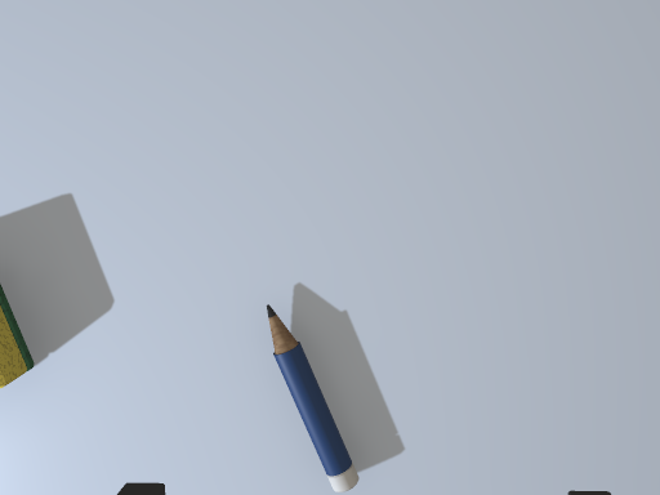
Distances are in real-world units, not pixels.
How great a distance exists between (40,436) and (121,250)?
0.380 feet

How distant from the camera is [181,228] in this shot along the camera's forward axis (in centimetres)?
30.6

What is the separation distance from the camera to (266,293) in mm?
309

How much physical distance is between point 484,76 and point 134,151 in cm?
17.4

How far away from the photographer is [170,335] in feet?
1.037

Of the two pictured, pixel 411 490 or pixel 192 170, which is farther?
pixel 411 490

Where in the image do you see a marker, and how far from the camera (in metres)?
[312,406], 0.302 metres

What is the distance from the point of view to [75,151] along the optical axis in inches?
11.93

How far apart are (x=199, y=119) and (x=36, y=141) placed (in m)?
0.084

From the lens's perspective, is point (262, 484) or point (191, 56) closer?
point (191, 56)

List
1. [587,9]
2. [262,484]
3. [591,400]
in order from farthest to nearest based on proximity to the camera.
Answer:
1. [262,484]
2. [591,400]
3. [587,9]

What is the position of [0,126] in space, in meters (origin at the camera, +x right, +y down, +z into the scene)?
(-0.166, -0.061, 0.304)

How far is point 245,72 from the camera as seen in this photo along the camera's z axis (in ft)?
0.955

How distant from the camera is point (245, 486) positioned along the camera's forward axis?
1.074ft

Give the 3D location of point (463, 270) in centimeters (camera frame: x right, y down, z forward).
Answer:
(6.6, 1.1, 30.0)

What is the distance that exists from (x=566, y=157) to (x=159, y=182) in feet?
0.653

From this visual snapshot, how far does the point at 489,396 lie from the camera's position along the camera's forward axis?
31.0 cm

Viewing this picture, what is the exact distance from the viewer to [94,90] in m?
0.297
